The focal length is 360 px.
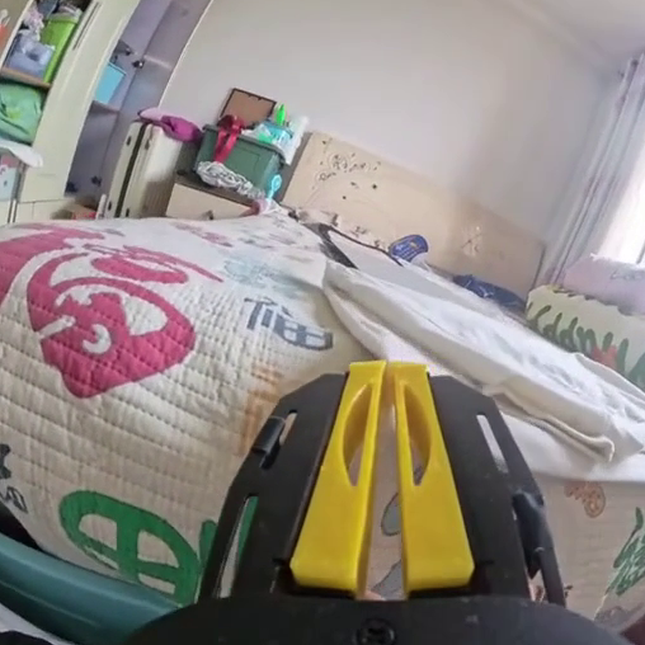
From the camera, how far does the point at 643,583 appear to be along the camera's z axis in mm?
373

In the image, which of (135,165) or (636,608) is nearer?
(636,608)

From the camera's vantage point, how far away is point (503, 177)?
10.124 feet

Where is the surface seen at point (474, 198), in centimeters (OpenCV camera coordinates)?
(143.4, -124.2, 318.0)

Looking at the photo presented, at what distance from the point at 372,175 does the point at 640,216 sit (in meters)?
2.420

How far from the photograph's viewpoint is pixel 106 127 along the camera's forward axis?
112.45 inches

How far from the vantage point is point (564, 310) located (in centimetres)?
179.2

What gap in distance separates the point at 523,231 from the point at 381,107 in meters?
1.878

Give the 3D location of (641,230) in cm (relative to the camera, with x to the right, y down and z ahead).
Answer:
(265.5, -87.3, 219.3)

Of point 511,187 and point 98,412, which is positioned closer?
point 98,412

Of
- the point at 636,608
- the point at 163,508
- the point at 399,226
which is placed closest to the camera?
the point at 163,508

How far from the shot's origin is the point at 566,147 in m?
2.885

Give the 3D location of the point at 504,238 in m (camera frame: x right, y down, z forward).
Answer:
(1.805, -0.893, 3.257)

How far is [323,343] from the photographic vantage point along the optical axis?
0.453 m

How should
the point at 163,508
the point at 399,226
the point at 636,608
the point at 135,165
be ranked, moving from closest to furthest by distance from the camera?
the point at 163,508
the point at 636,608
the point at 135,165
the point at 399,226

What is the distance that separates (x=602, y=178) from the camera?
242.1 cm

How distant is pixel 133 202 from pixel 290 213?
1.273 metres

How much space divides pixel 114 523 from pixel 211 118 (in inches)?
135.23

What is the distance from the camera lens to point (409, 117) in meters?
2.970

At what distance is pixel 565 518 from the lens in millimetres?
376

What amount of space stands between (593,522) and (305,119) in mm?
3364

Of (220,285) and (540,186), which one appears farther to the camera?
(540,186)

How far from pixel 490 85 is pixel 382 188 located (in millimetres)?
1522
